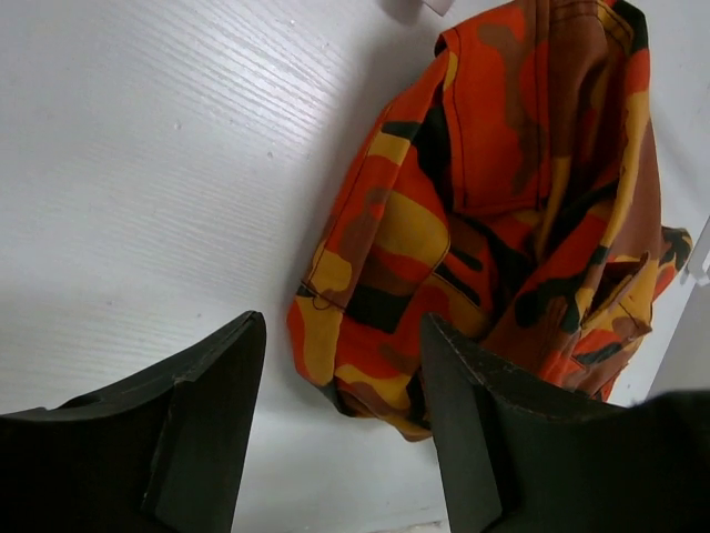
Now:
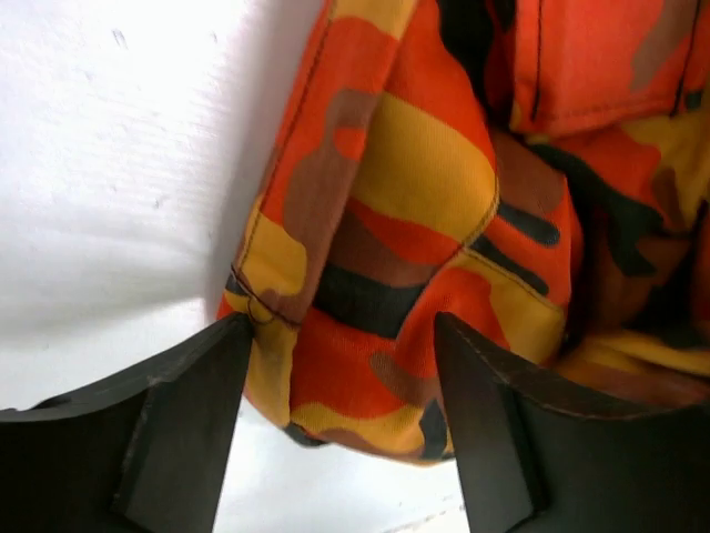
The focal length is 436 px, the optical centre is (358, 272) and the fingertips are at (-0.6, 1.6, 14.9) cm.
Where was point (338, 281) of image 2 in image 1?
[361, 292]
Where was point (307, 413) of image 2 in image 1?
[344, 370]
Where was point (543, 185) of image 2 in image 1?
[472, 241]
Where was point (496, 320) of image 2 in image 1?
[450, 317]
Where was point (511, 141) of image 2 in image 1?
[455, 217]
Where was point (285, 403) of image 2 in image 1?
[332, 362]
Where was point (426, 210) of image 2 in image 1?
[412, 250]
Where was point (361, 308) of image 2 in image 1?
[374, 310]
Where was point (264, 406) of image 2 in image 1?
[317, 366]
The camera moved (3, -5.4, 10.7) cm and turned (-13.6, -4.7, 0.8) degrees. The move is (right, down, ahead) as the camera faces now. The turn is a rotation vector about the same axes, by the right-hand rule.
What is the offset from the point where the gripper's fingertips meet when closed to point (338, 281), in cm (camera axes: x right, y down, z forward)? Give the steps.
Same point in image 1: (361, 292)
Lens distortion: small
With the camera's turn undone = (361, 292) rotated by (13.6, 4.7, -0.8) degrees = (397, 187)
Disparity in y = 187 - 281 = -94 px
Pixels from centre = 187 - 272 = -85 px
Depth = (focal length * move down - pixels from centre * move ahead) / disparity = (436 * (-5.4) - (-85) * 10.7) / (-94) = (-2354.4 - (-909.5)) / (-94) = -1444.9 / (-94) = 15.4 cm
Right of the camera = (x - centre x) * depth / focal length = (338 - 358) * 15.4 / 436 = -0.7 cm
Down from the camera = (y - centre y) * depth / focal length = (281 - 272) * 15.4 / 436 = 0.3 cm
From the fingertips = (right, down, depth) - fingertips = (-0.7, 0.3, 15.4) - (-0.6, 1.6, 14.9) = (-0.1, -1.3, 0.5) cm
Between the fingers? maybe
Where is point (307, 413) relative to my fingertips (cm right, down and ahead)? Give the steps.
Same point in image 1: (344, 370)
Lens distortion: small
With the camera's turn undone = (344, 370) rotated by (13.6, 4.7, -0.8) degrees = (380, 265)
Disparity in y = 265 - 413 = -148 px
Pixels from centre = 265 - 272 = -7 px
Depth = (focal length * move down - pixels from centre * move ahead) / disparity = (436 * (-5.4) - (-7) * 10.7) / (-148) = (-2354.4 - (-74.9)) / (-148) = -2279.5 / (-148) = 15.4 cm
Right of the camera = (x - centre x) * depth / focal length = (307 - 358) * 15.4 / 436 = -1.8 cm
Down from the camera = (y - centre y) * depth / focal length = (413 - 272) * 15.4 / 436 = 5.0 cm
From the fingertips = (right, down, depth) - fingertips = (-1.8, 5.0, 15.4) - (-0.6, 1.6, 14.9) = (-1.2, 3.4, 0.5) cm
Between the fingers? no
